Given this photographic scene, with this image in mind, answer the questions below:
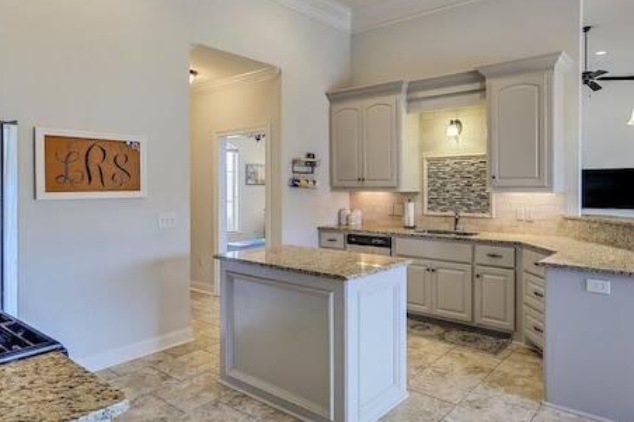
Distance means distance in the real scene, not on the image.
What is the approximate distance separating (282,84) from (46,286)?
273 centimetres

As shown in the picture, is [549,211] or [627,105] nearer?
[549,211]

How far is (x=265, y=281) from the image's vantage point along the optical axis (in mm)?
2823

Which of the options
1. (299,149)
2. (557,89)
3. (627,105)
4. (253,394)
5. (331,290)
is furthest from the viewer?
(627,105)

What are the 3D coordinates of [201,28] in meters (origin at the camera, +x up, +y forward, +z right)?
(1.59, 3.98, -0.99)

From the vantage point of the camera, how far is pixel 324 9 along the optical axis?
504cm

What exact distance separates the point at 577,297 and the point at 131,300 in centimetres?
318

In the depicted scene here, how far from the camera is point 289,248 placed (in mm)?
3280

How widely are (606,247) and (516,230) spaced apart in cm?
103

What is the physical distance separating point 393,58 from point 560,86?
196 centimetres

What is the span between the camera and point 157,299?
3835mm

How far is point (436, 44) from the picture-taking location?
15.4 feet

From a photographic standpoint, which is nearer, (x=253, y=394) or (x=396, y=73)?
(x=253, y=394)

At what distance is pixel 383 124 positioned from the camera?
15.5ft

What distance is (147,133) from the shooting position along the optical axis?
12.1ft

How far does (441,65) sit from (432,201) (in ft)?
4.86

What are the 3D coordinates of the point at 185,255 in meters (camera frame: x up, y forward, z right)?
(-0.38, 4.01, -1.10)

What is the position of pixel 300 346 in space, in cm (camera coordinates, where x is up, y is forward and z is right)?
(-79, 268, -8)

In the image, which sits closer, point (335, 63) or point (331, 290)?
point (331, 290)

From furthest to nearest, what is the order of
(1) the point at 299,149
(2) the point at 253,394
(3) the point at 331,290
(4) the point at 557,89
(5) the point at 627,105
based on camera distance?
(5) the point at 627,105, (1) the point at 299,149, (4) the point at 557,89, (2) the point at 253,394, (3) the point at 331,290

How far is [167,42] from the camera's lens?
3.76 meters

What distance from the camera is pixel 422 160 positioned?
489 cm

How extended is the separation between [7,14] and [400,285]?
2990 mm
